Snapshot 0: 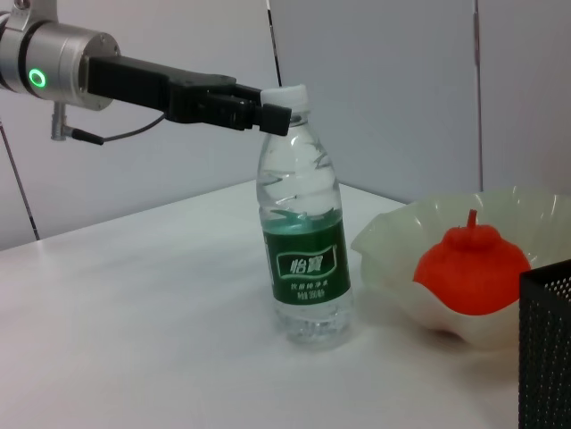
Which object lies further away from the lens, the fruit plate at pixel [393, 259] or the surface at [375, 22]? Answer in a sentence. Checking the fruit plate at pixel [393, 259] against the surface at [375, 22], the farther from the camera turns out to be the surface at [375, 22].
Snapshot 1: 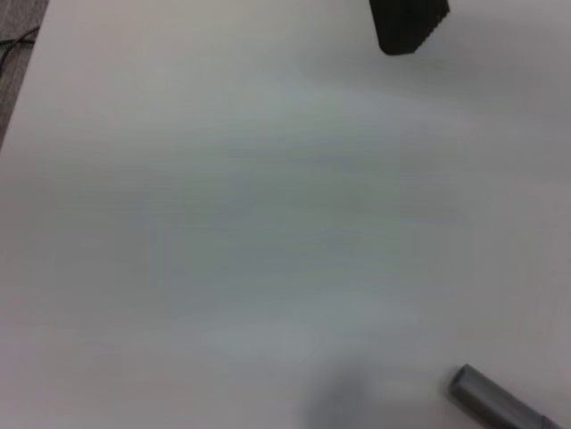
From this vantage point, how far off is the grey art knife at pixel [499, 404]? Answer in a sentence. The estimated depth of the grey art knife at pixel [499, 404] from the camera is 7.4 inches.
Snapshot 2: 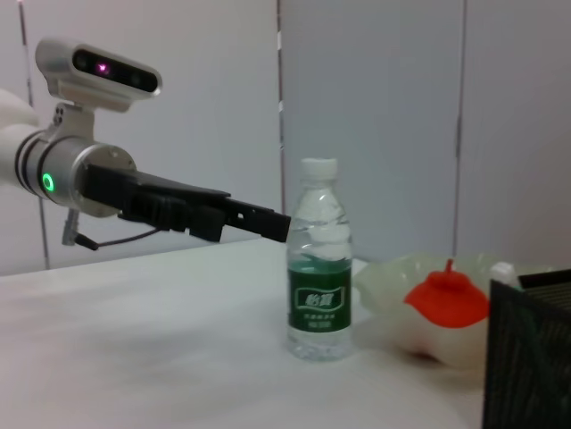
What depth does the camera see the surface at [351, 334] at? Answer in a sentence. The image puts the surface at [351, 334] at a depth of 19.8 inches.
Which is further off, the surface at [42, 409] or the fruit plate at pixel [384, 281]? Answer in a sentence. Comparing the fruit plate at pixel [384, 281] and the surface at [42, 409], the more distant object is the fruit plate at pixel [384, 281].
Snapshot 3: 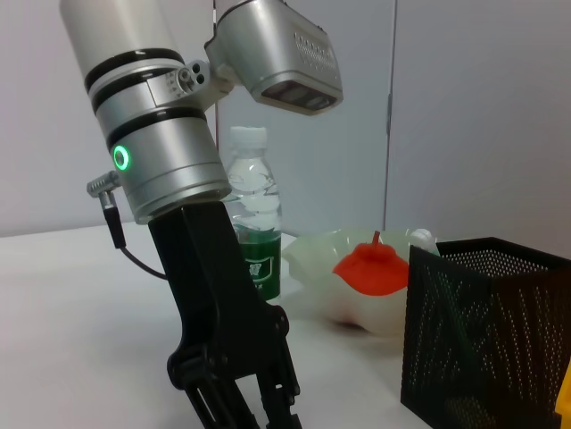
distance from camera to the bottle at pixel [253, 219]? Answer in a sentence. The image puts the bottle at pixel [253, 219] at a depth of 18.2 inches.
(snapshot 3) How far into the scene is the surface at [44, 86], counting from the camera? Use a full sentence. The distance between the camera and the surface at [44, 86] comes out to 31.9 inches.
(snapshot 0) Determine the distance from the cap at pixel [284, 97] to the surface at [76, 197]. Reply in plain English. Straight-line distance, the cap at pixel [284, 97] to the surface at [76, 197]: 20.8 inches.
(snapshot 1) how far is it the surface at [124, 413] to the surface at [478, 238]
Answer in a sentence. The distance from the surface at [124, 413] to the surface at [478, 238] is 5.9 inches.
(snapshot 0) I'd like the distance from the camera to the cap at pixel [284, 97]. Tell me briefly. The cap at pixel [284, 97] sits 14.1 inches from the camera.
